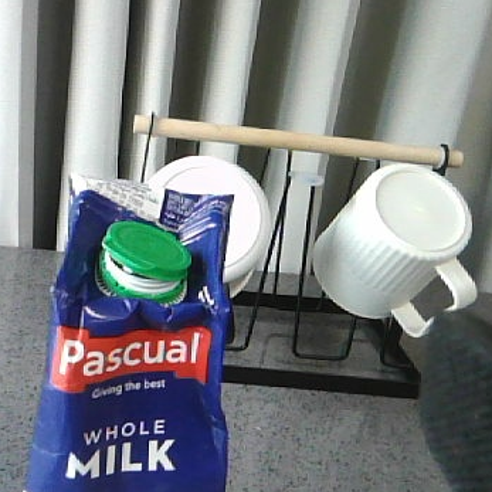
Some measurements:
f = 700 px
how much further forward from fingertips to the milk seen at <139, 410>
9.1 centimetres.

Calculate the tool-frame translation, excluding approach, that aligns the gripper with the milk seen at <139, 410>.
It's 1.1 centimetres left and 7.3 centimetres down in the gripper's frame.

